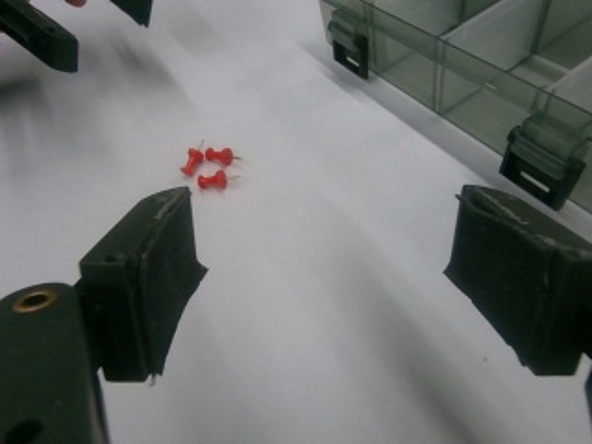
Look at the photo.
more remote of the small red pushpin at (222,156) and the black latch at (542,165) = the small red pushpin
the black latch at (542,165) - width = 3 cm
